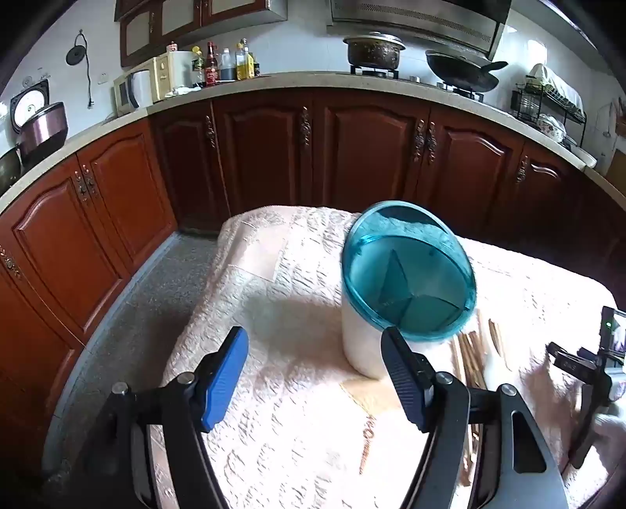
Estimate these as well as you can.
[INFO] far object the point at 150,161 vs the point at 182,336: the point at 150,161
[INFO] deeper object, the point at 409,350 vs the point at 200,191: the point at 200,191
[INFO] Distance (the point at 400,420, the point at 150,161): 131.6 cm
[INFO] the point at 248,197 farther than the point at 400,420 by: 82.7 cm
[INFO] the point at 376,400 depth: 21.2 cm
[INFO] the point at 182,336 / the point at 200,191 distance: 97.7 cm
